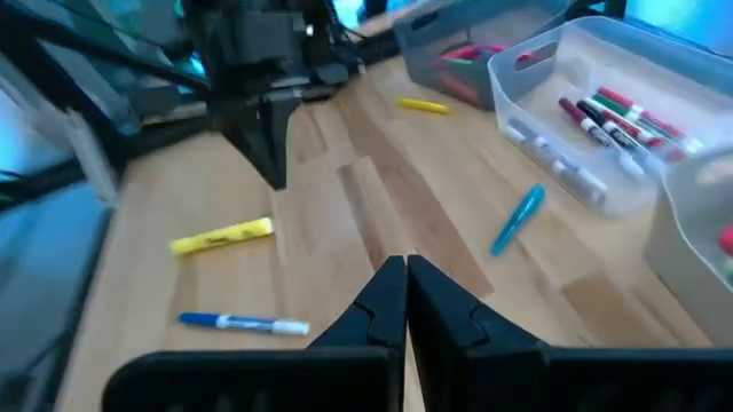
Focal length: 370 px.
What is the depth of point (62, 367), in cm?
36.1
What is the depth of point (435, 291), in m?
0.08
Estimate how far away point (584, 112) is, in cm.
39.9
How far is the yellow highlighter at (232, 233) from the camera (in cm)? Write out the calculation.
Actual size ≈ 12.1 cm
Endpoints: (172, 249), (272, 224)
Size in the image = √((272 - 172)² + (249 - 224)²) = 103 px
Distance = focal length · actual size / size in the image = 370 · 12.1 / 103 = 43.5 cm
